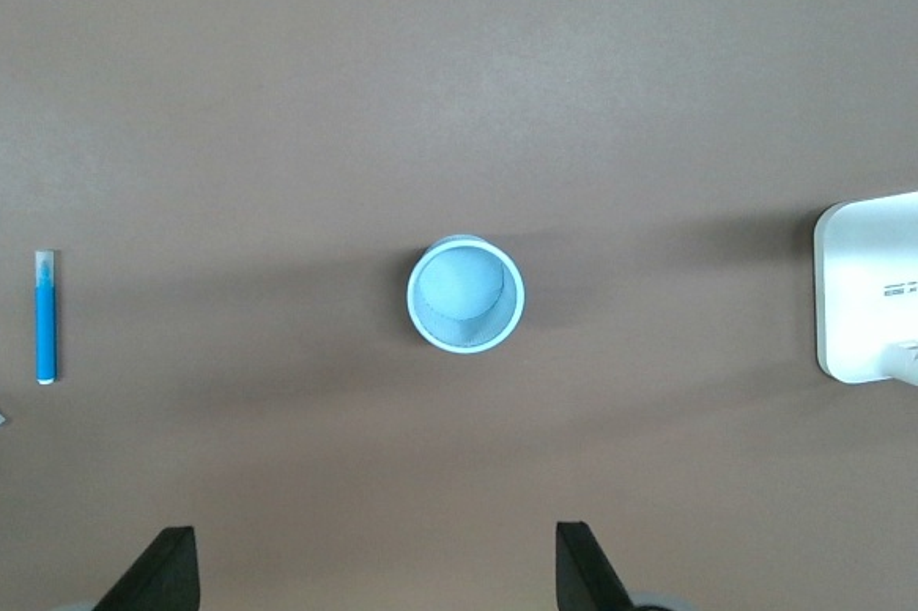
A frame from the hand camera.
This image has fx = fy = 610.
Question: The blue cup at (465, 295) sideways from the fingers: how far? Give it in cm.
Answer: Right by 5.9 centimeters.

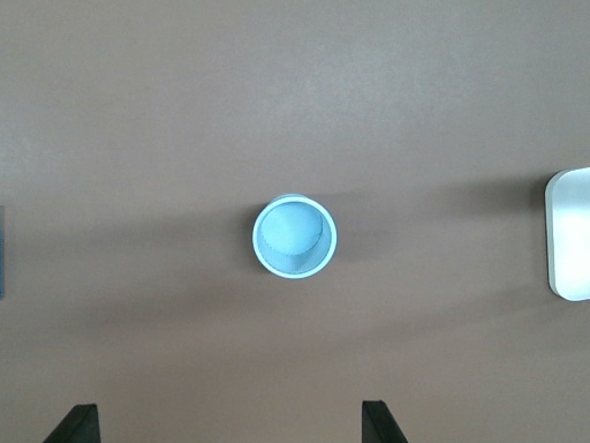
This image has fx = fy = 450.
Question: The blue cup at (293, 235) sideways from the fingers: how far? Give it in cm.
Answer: Right by 5.6 centimeters.

